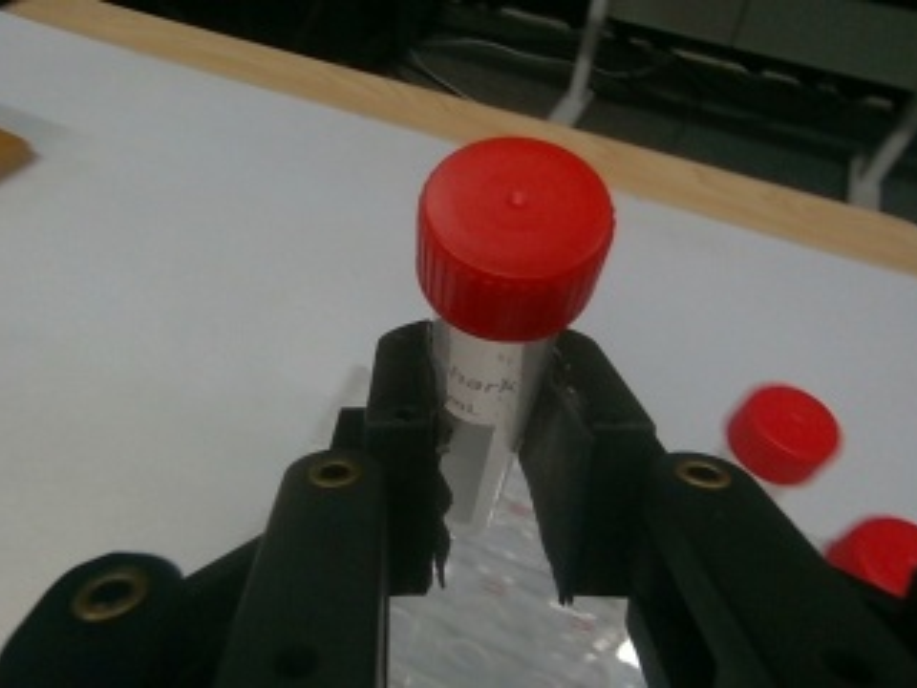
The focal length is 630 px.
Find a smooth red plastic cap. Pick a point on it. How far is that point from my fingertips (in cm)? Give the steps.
Where the fingertips would meet: pixel (469, 380), depth ~ 11.2 cm
Smooth red plastic cap: pixel (517, 216), depth ~ 5.7 cm
Ahead = object depth - fingertip depth = 5.7 - 11.2 = -5.5 cm
Right of the fingertips ~ 0.0 cm
Down from the fingertips ~ -1.8 cm
Distance = sqrt(ahead**2 + right**2 + down**2) = sqrt((-5.5)**2 + 0.0**2 + (-1.8)**2) = 5.8 cm
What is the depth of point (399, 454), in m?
0.076
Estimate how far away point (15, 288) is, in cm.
31.9
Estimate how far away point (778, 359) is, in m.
0.316
